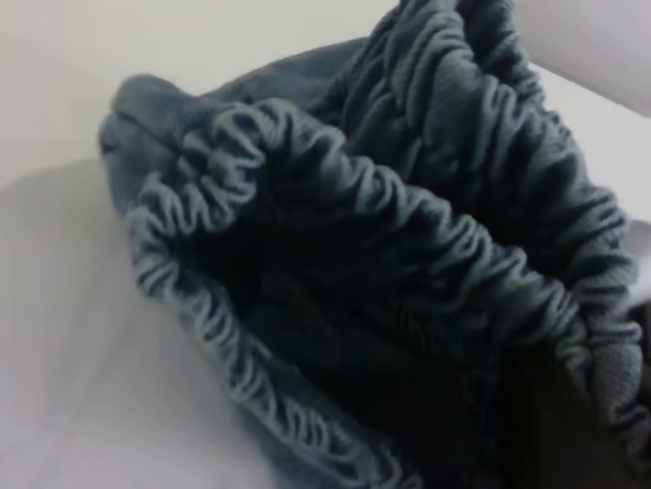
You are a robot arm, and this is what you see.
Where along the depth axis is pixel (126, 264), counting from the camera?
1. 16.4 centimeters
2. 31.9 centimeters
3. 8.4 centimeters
2. 31.9 centimeters
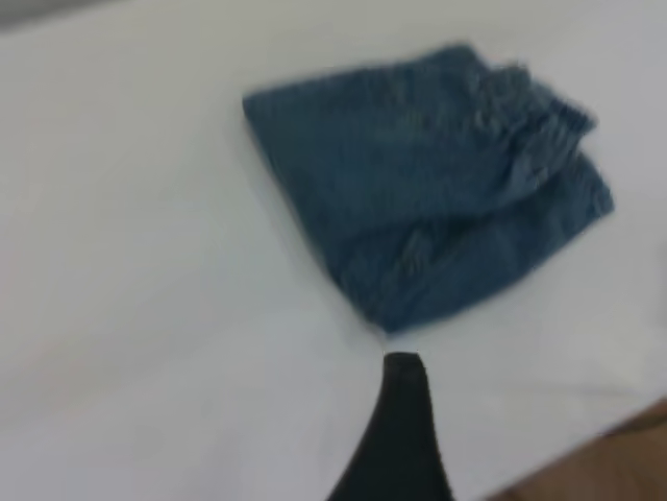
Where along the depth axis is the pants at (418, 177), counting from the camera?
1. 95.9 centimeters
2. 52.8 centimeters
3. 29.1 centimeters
2. 52.8 centimeters
